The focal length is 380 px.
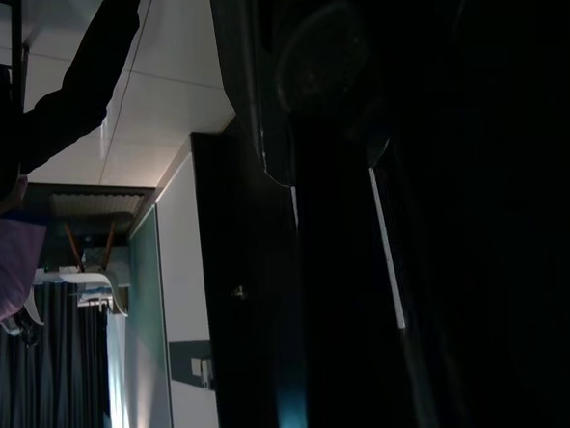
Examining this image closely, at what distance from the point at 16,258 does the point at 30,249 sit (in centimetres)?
3.8

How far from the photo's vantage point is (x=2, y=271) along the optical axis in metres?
0.854

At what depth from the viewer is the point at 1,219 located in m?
0.872

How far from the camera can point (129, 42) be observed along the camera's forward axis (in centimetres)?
94.2

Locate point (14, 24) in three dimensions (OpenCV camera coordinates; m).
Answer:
(-0.608, -0.427, 0.859)

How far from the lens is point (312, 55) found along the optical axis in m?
0.071

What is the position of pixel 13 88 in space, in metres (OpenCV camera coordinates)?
(-0.617, -0.286, 0.861)

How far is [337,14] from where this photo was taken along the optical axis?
68mm

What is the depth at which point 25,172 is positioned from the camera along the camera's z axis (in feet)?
2.994

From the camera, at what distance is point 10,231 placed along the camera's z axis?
0.881 meters

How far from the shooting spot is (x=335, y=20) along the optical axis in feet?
0.223

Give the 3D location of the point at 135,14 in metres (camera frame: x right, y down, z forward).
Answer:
(-0.366, -0.488, 0.937)

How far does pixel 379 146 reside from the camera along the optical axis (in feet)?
0.226
